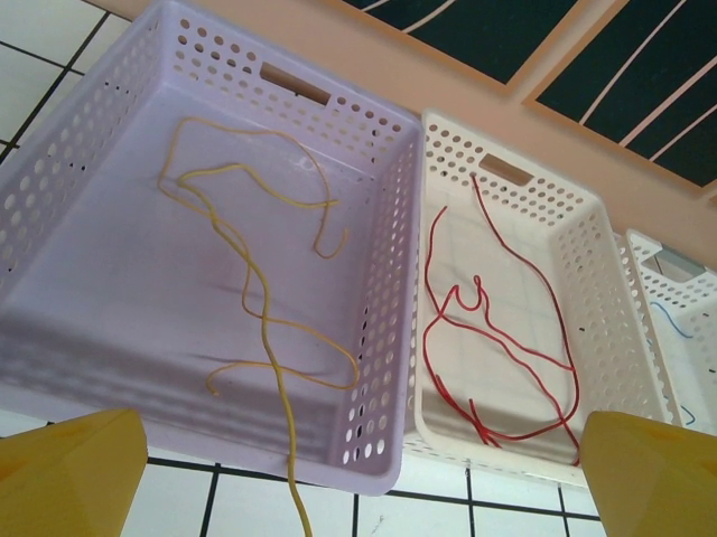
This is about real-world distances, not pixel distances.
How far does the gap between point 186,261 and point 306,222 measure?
0.117 metres

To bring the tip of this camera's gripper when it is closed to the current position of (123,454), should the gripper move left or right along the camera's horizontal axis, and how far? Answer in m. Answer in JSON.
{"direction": "left", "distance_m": 0.047}

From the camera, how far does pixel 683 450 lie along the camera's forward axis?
2.87 inches

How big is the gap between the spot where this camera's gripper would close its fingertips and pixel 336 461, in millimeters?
237

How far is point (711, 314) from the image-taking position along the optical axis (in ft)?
1.906

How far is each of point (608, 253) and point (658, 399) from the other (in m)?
0.167

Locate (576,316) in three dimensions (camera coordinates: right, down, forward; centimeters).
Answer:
(24.7, 5.1, 49.4)

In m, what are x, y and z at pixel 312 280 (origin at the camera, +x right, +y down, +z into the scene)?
(-0.038, 0.008, 0.382)

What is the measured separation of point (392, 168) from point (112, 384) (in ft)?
1.022

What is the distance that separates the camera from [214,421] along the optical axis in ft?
0.965

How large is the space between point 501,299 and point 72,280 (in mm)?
394

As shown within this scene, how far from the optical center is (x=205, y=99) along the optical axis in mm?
427

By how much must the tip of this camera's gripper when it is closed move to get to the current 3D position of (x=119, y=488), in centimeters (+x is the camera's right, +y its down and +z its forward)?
(-4.8, 0.8, -0.8)

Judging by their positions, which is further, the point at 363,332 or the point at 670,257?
the point at 670,257

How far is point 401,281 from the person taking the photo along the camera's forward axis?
0.329 metres

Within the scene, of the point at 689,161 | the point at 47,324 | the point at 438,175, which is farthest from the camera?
the point at 689,161

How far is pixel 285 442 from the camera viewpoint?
30.7cm

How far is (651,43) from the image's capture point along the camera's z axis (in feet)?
1.473

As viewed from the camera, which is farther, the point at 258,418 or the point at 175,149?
the point at 175,149

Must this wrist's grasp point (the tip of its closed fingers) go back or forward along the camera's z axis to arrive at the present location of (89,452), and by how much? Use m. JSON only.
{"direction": "back", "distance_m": 0.017}

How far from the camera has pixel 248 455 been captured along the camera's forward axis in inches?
8.61

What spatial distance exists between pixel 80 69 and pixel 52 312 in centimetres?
23.8

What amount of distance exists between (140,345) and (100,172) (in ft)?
0.482

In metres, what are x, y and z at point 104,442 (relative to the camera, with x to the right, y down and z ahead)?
(-0.046, 0.032, 0.081)

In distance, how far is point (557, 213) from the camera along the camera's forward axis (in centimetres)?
54.4

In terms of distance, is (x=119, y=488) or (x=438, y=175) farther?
(x=438, y=175)

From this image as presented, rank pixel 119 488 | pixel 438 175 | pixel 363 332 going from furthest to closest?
pixel 438 175
pixel 363 332
pixel 119 488
